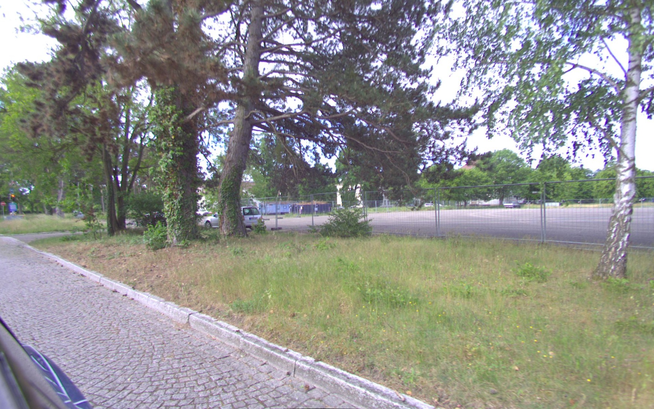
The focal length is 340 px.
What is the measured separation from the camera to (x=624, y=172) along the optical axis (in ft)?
16.4

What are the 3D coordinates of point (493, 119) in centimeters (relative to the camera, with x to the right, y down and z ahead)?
(387, -183, 768)

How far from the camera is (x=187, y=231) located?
970 centimetres

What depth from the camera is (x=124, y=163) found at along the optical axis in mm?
17826

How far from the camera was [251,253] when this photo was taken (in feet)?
27.6

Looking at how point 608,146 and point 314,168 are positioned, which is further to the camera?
point 314,168

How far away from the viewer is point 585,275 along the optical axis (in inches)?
212

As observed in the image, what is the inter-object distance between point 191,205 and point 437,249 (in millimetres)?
6897

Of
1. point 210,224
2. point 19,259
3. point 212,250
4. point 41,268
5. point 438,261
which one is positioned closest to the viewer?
point 438,261

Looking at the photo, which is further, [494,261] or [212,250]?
[212,250]

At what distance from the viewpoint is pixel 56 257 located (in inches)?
424

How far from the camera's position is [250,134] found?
12879mm

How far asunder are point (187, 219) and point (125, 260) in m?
1.83

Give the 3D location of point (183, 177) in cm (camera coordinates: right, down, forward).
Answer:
(-395, -71, 967)

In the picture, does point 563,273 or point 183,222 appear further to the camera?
point 183,222

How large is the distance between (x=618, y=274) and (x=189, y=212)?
31.1ft

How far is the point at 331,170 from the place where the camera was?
61.7ft

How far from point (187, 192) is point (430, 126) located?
6.96 m

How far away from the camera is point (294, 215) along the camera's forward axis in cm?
4449

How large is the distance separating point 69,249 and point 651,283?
1522 centimetres

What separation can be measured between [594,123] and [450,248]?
4053 millimetres

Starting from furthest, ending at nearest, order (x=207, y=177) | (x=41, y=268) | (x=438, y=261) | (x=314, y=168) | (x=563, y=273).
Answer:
(x=314, y=168)
(x=207, y=177)
(x=41, y=268)
(x=438, y=261)
(x=563, y=273)

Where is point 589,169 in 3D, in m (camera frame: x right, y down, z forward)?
(5.22, -0.64, 6.63)
